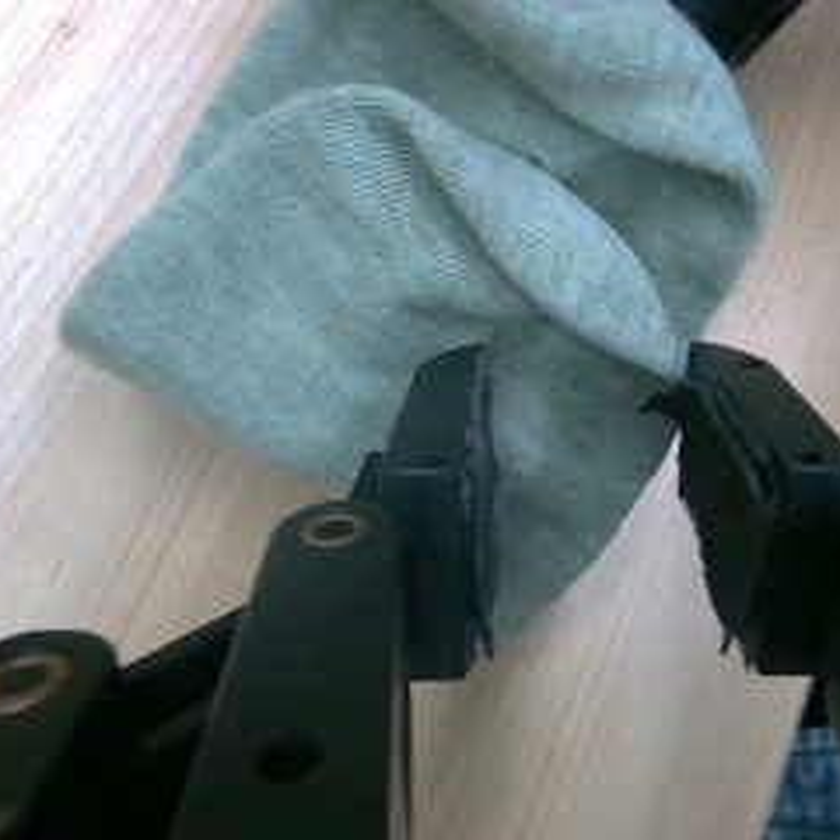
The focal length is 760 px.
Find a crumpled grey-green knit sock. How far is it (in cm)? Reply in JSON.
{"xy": [495, 229], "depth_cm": 8.9}
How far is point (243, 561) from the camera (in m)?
0.117
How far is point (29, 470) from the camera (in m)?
0.111
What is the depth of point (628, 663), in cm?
13.1
